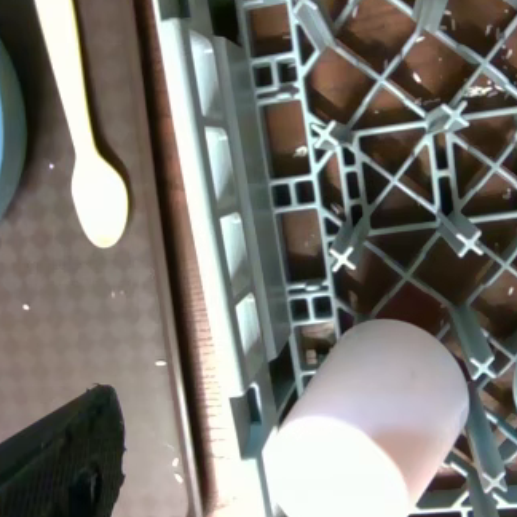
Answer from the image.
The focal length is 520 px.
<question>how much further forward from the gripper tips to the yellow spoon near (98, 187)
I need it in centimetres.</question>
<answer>About 22.5 cm along the axis.</answer>
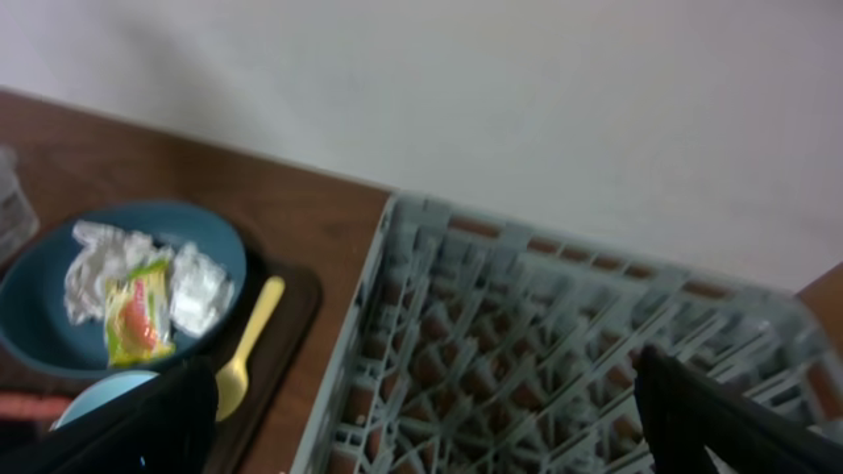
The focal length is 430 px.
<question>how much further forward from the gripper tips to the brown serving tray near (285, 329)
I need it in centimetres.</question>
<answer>About 29.2 cm along the axis.</answer>
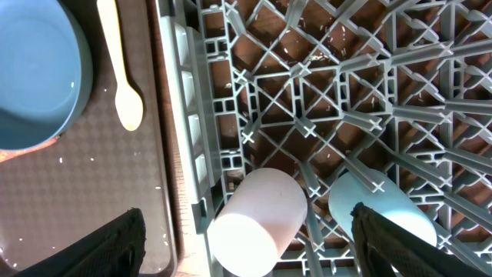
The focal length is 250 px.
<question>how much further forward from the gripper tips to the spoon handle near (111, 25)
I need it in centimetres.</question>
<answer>About 24.8 cm along the axis.</answer>
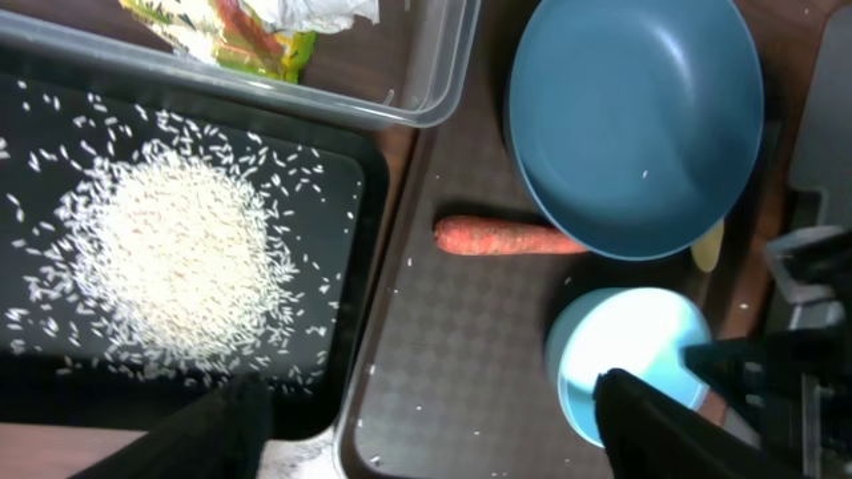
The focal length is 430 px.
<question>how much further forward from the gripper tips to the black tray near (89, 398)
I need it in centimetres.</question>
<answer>About 11.4 cm along the axis.</answer>
